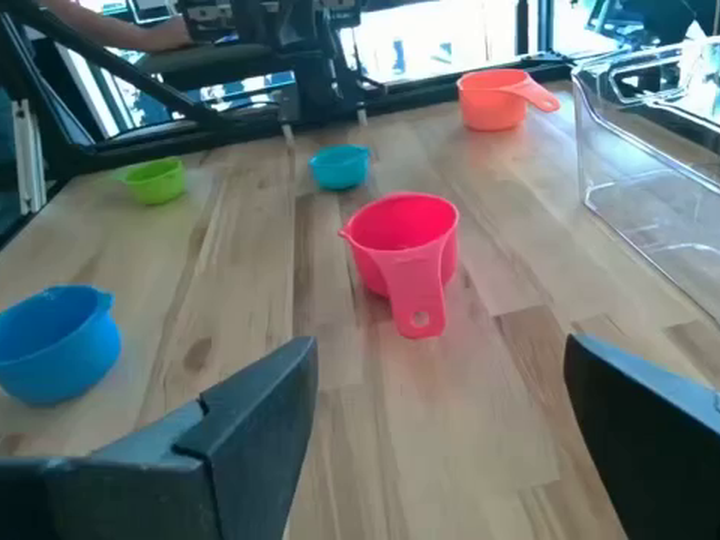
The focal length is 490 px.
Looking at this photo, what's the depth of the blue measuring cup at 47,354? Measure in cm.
Around 28.2 centimeters.

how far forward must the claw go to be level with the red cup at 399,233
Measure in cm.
Around 26.9 centimeters.

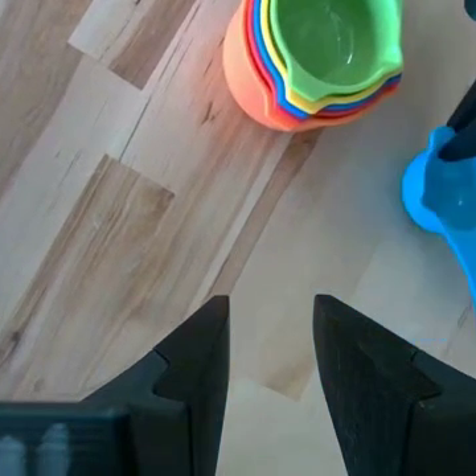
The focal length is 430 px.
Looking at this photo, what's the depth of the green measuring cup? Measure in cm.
Around 22.1 centimeters.

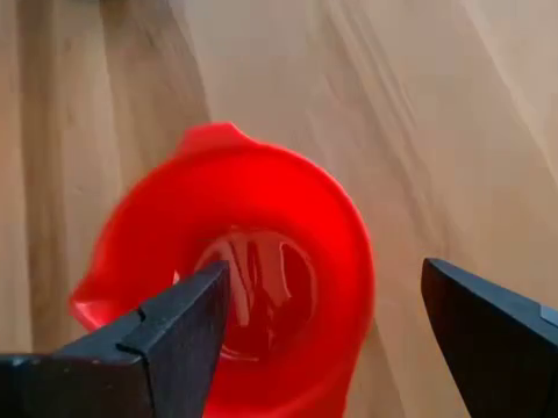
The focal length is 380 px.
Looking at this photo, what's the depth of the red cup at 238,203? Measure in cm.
Around 12.9 centimeters.

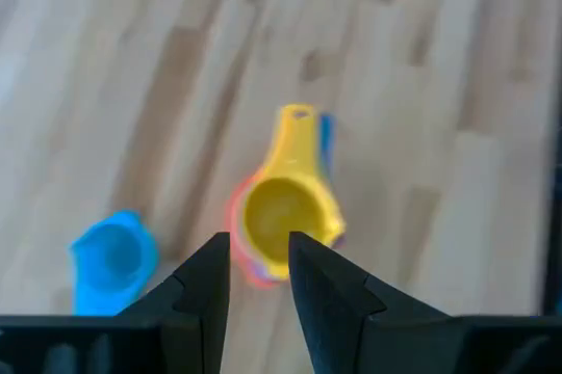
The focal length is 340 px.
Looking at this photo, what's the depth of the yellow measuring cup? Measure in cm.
Around 26.5 centimeters.

